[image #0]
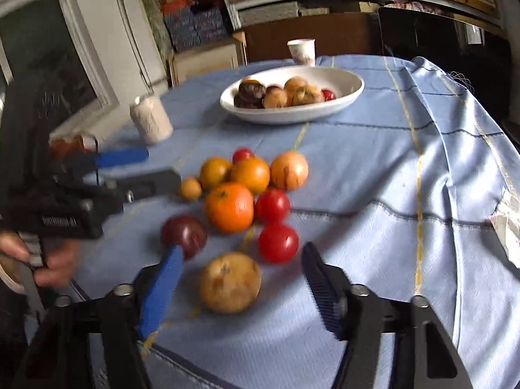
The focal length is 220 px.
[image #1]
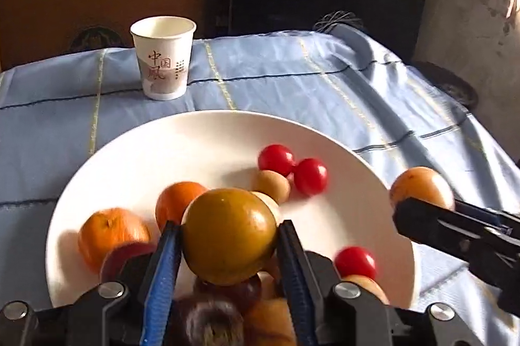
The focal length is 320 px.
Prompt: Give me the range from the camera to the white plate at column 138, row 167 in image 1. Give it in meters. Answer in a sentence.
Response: The white plate at column 138, row 167 in image 1 has a depth from the camera of 0.260 m.

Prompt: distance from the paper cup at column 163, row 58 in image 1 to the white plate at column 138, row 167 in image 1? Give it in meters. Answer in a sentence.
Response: A string stretched from the paper cup at column 163, row 58 in image 1 to the white plate at column 138, row 167 in image 1 would measure 0.132 m.

